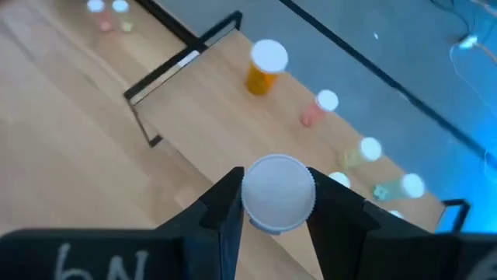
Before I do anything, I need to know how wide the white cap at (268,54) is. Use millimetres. 45
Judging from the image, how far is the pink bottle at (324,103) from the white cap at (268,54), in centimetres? 9.2
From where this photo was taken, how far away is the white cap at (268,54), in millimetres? 308
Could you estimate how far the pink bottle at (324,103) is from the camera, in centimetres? 30.2
